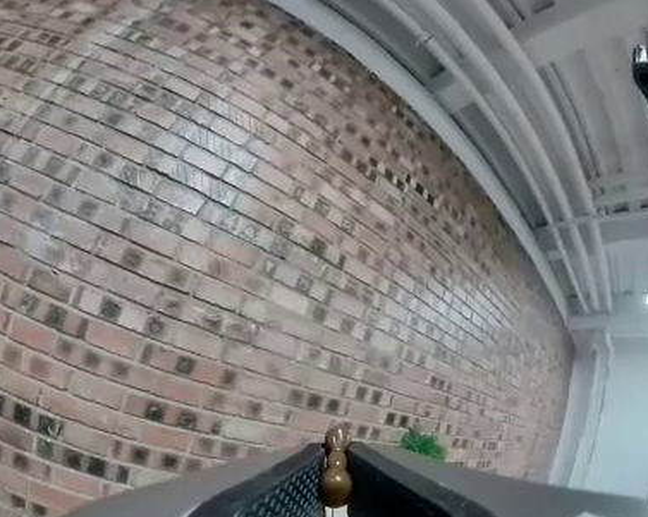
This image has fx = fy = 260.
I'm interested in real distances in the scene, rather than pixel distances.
The direct distance between the spot at pixel [499, 378] and the spot at pixel [473, 229] works out to 0.86 m.
The range from the camera to the spot at pixel [430, 359] is 0.92 m.
Of the spot at pixel [291, 213] and the spot at pixel [495, 121], the one sitting further away is the spot at pixel [495, 121].
The z-distance from the camera to the spot at pixel [473, 229] is 1.26 m.
From the lens, the spot at pixel [487, 366] is about 1.15 m away.
The spot at pixel [516, 342] lies at roughly 1.38 m from the camera.
